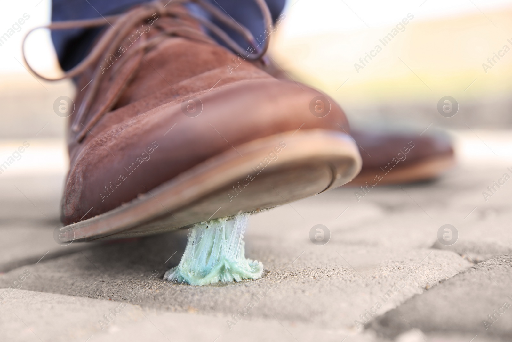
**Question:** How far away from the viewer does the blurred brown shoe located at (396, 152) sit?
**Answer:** About 51.0 centimeters.

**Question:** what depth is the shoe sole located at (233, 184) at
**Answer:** About 22.3 centimeters.

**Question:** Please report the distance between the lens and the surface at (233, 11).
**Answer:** About 41.3 centimeters.

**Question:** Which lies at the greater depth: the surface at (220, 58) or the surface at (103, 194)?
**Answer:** The surface at (220, 58).

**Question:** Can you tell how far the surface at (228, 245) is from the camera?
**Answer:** About 26.6 centimeters.

